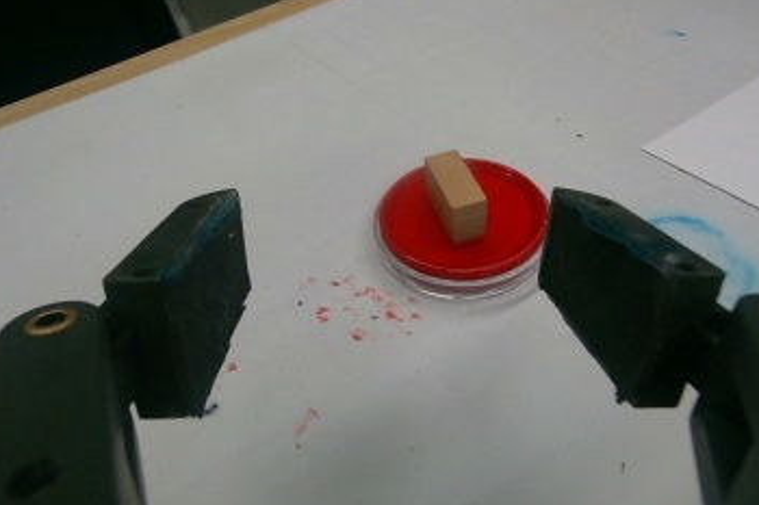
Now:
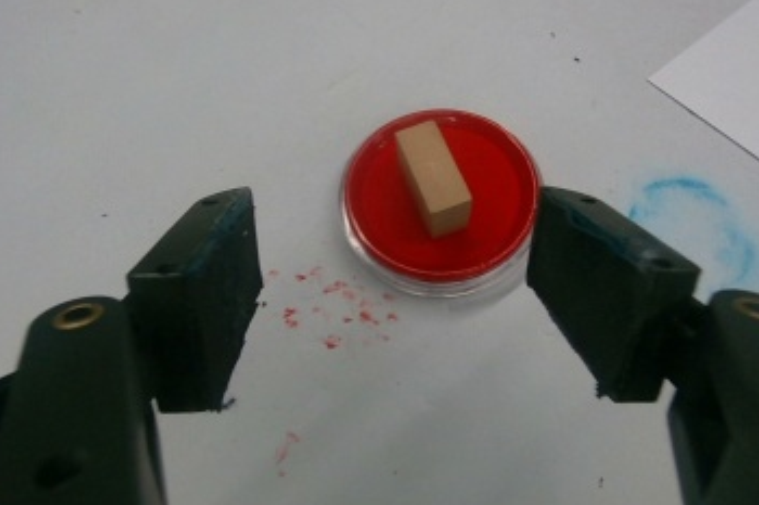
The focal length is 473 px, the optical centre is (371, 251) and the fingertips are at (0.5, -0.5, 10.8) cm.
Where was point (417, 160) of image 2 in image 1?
[441, 173]
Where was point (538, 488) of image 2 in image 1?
[558, 472]
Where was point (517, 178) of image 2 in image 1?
[529, 204]
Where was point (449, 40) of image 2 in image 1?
[473, 122]
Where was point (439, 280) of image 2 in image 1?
[459, 278]
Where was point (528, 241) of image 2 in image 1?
[541, 248]
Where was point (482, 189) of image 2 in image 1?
[497, 211]
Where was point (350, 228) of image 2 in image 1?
[382, 244]
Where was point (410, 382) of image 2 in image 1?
[431, 370]
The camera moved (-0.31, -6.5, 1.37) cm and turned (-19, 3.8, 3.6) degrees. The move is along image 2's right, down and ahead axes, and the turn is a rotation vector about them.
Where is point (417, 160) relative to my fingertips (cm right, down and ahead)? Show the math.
Match in image 1: (441, 173)
Lens distortion: small
Corrected for the turn = (441, 173) rotated by (19, -3.8, -3.6) degrees = (405, -7)
Disparity in y = -7 - 160 = -167 px
Pixels from centre = -7 - 251 = -258 px
Depth = (focal length × move down - pixels from centre × move ahead) / disparity = (473 × (-6.5) - (-258) × 1.37) / (-167) = (-3074.5 - (-353.46)) / (-167) = -2721.04 / (-167) = 16.3 cm
Right of the camera = (x - centre x) × depth / focal length = (417 - 371) × 16.3 / 473 = 1.6 cm
Down from the camera = (y - centre y) × depth / focal length = (160 - 251) × 16.3 / 473 = -3.1 cm
Offset = (right, down, depth) - fingertips = (1.6, -3.1, 16.3) - (0.5, -0.5, 10.8) = (1.1, -2.6, 5.5) cm
Between the fingers? no
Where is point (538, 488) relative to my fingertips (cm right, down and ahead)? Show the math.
Match in image 1: (558, 472)
Lens distortion: small
Corrected for the turn = (558, 472) rotated by (19, -3.8, -3.6) degrees = (516, 289)
Disparity in y = 289 - 488 = -199 px
Pixels from centre = 289 - 251 = 38 px
Depth = (focal length × move down - pixels from centre × move ahead) / disparity = (473 × (-6.5) - 38 × 1.37) / (-199) = (-3074.5 - 52.06) / (-199) = -3126.56 / (-199) = 15.7 cm
Right of the camera = (x - centre x) × depth / focal length = (538 - 371) × 15.7 / 473 = 5.5 cm
Down from the camera = (y - centre y) × depth / focal length = (488 - 251) × 15.7 / 473 = 7.9 cm
Offset = (right, down, depth) - fingertips = (5.5, 7.9, 15.7) - (0.5, -0.5, 10.8) = (5.0, 8.4, 4.9) cm
Between the fingers? no
